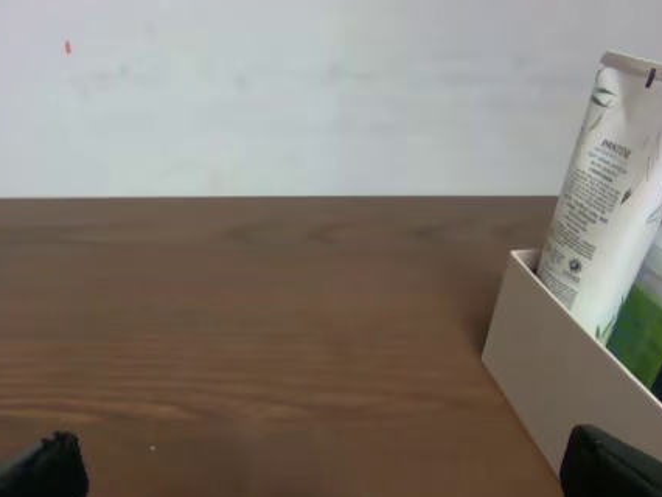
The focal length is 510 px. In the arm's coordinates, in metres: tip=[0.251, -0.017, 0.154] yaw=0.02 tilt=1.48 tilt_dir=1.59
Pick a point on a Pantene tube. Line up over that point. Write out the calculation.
Pantene tube: pixel (655, 98)
Going straight down, the gripper lands: below the image
Offset right in the image: about 0.160 m
Offset up in the image: about 0.182 m
Image right, in the arm's axes = (cos(yaw), sin(yaw)) = (cos(0.02), sin(0.02)) = (1.000, 0.020)
Image up, in the arm's axes = (-sin(yaw), cos(yaw)) = (-0.020, 1.000)
Move = offset right * image right + offset up * image up = 0.160 * (1.000, 0.020) + 0.182 * (-0.020, 1.000) = (0.156, 0.185) m
Target = tip + move = (0.251, -0.017) + (0.156, 0.185) = (0.407, 0.168) m
Length of the move = sqrt(0.156^2 + 0.185^2) = 0.242 m
Lined up to begin with (within 0.02 m)? 0.242 >= 0.02, so no
